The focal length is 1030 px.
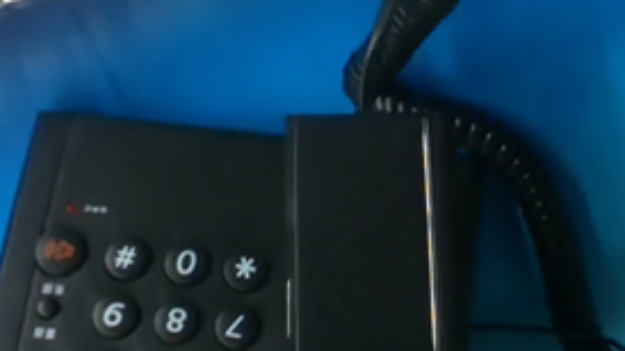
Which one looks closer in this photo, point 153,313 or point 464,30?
point 153,313

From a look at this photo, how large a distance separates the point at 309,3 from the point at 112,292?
0.111m

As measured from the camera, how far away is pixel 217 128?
1.083 ft

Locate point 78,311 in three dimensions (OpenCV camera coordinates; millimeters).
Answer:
(-69, 40, 314)

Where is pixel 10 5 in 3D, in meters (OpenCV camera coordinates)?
(-0.099, -0.056, 0.351)

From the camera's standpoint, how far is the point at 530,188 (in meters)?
0.318

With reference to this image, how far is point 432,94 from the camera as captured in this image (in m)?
0.335

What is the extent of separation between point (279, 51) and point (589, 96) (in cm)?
10.3

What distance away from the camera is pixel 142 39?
344 mm

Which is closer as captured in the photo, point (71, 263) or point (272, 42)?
point (71, 263)

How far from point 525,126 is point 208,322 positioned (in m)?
0.119

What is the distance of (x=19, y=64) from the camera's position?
0.348 m

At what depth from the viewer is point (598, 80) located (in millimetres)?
329

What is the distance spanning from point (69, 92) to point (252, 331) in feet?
0.340

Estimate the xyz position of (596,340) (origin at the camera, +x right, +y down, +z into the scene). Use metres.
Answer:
(0.088, 0.051, 0.312)

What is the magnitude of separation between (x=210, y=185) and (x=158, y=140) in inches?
0.89

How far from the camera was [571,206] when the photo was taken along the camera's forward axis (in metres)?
0.329

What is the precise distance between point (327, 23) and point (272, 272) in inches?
3.32

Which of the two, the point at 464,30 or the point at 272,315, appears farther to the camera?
the point at 464,30

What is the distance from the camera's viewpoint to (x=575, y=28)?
330 mm

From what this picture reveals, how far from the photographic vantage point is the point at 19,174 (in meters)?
0.348
